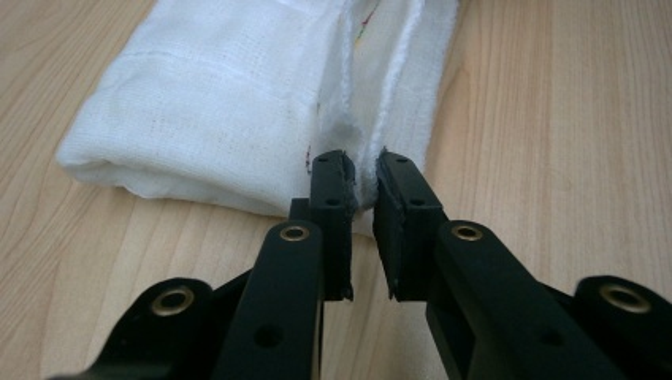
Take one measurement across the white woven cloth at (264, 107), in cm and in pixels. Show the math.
Real size ≈ 13.9 cm
Opposite edges: (81, 107), (433, 107)
Apparent size = 433 - 81 = 352 px
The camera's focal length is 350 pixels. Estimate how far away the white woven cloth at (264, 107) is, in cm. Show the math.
Distance = focal length · real size / apparent size = 350 · 13.9 / 352 = 13.8 cm
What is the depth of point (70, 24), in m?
0.193
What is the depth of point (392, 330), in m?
0.114
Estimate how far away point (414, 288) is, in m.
0.085
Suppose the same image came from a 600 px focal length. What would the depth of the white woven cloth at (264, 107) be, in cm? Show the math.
Distance = focal length · real size / apparent size = 600 · 13.9 / 352 = 23.7 cm
